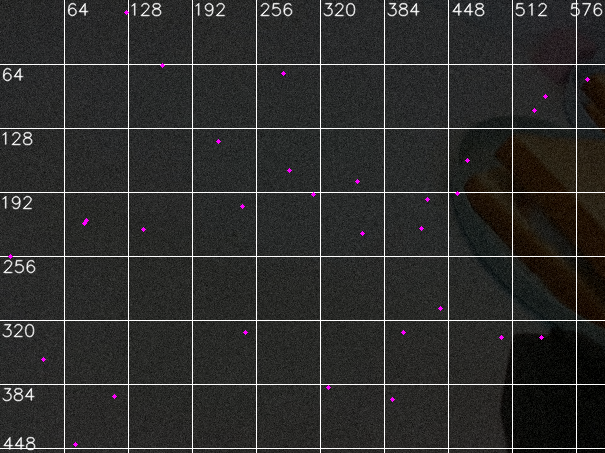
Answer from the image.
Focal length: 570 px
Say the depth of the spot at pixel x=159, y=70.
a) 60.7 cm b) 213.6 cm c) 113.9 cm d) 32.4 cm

d

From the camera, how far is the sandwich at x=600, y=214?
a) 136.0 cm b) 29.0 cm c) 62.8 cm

b

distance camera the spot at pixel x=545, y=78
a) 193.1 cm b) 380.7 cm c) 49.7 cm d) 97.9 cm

c

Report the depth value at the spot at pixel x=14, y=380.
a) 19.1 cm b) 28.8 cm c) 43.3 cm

a

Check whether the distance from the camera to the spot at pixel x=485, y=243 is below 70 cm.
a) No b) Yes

b

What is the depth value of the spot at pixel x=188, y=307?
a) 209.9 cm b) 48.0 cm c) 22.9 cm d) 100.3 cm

c

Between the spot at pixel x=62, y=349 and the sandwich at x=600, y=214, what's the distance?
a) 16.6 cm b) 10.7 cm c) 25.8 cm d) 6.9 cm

c

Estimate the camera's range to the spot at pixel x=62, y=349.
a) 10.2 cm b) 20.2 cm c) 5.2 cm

b

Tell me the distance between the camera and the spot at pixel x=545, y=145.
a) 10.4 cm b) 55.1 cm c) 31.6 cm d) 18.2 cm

c

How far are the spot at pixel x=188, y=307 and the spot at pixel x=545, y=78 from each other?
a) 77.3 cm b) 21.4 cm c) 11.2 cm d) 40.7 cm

d

